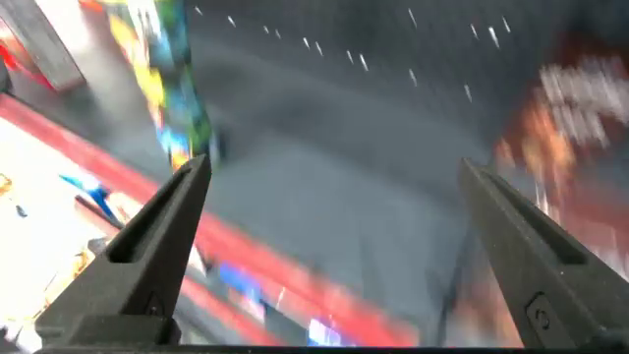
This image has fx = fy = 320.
Input: Find the depth of pixel (530, 294). Measure in cm. Roughly is fine.
Output: 8 centimeters
Input: Find the distance between pixel (82, 156) and the camera. Measure in cm. Roughly is fine.
Output: 40 centimeters
Input: Which sits closer to the camera, pixel (509, 206) or pixel (73, 306), in this frame?
Output: pixel (73, 306)
Input: Range to pixel (95, 98), in cm? Roughly is fine.
Output: 46 centimeters
